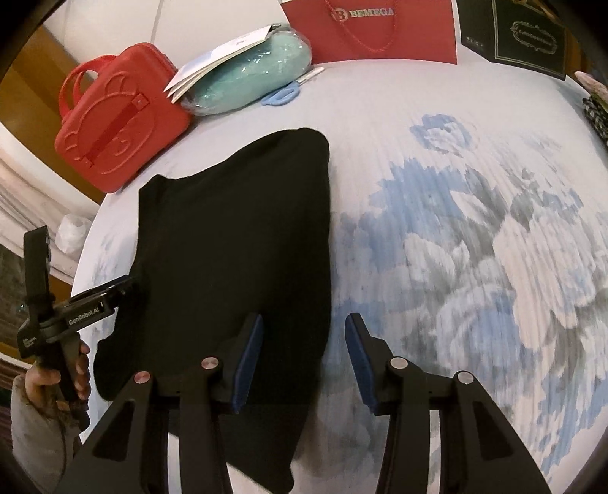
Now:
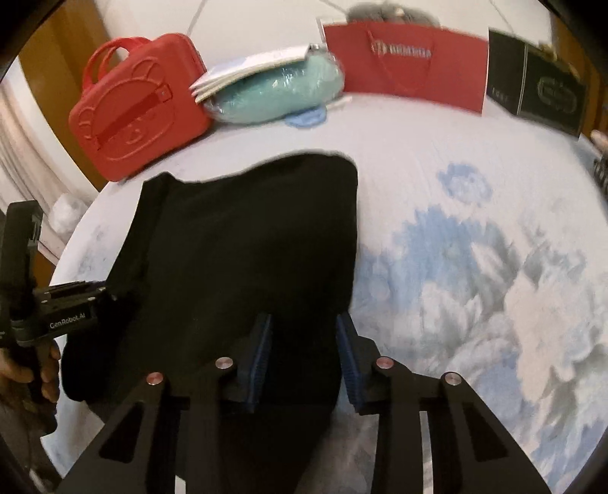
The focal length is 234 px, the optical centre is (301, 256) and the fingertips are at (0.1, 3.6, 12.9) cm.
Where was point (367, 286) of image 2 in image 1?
[350, 247]
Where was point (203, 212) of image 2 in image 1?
[194, 203]
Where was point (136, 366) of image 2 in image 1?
[151, 355]
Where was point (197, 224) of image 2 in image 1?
[190, 215]
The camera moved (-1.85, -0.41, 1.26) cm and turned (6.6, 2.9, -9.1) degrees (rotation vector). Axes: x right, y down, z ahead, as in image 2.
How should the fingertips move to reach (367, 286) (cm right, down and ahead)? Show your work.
Same point in image 1: (350, 247)
Lens distortion: small
Without the rotation = (350, 247) rotated by (-6.6, -2.9, 9.1) degrees = (337, 281)
Shift in x = 337 - 367 = -30 px
Pixels from centre = 337 - 301 = 36 px
Depth = (focal length × move right - pixels from centre × move ahead) / shift = (234 × (-1.85) - 36 × 1.26) / (-30) = (-432.9 - 45.36) / (-30) = -478.26 / (-30) = 15.9 cm
Right of the camera = (x - centre x) × depth / focal length = (367 - 301) × 15.9 / 234 = 4.5 cm
Down from the camera = (y - centre y) × depth / focal length = (286 - 256) × 15.9 / 234 = 2.0 cm
Offset = (right, down, depth) - fingertips = (4.5, 2.0, 15.9) - (0.1, 3.6, 12.9) = (4.4, -1.6, 3.0) cm
Is that point where the fingertips would close? no
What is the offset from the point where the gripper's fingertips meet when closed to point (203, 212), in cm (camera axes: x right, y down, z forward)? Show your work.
Same point in image 1: (194, 203)
Lens distortion: too large to triangulate
Estimated depth ≈ 19.5 cm
Right of the camera ≈ -8.8 cm
Down from the camera ≈ -4.0 cm
Offset = (right, down, depth) - fingertips = (-8.8, -4.0, 19.5) - (0.1, 3.6, 12.9) = (-8.9, -7.6, 6.6) cm
Is that point where the fingertips would close? no
